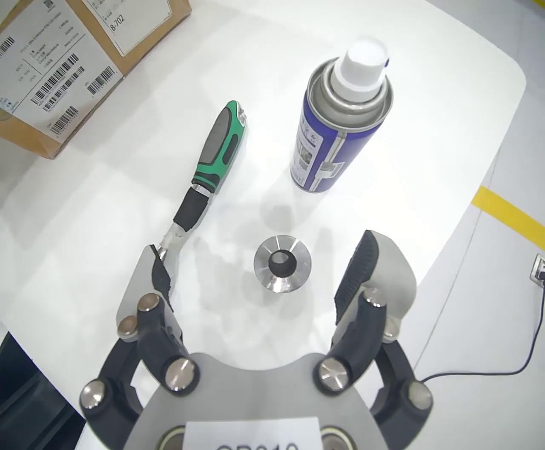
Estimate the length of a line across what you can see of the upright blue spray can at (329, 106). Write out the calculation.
Physical size: about 4.2 cm
Edge pixels: (306, 88), (370, 138)
Size in the image = sqrt((370 - 306)^2 + (138 - 88)^2) = 81 px
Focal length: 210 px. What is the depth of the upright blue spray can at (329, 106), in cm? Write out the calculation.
Depth = focal length * physical size / size in the image = 210 * 4.2 / 81 = 10.9 cm
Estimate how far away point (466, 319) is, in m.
0.665
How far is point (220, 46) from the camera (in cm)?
21.3
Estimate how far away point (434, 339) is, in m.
0.663
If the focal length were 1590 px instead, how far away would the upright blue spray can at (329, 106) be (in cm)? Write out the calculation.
Depth = focal length * physical size / size in the image = 1590 * 4.2 / 81 = 82.4 cm
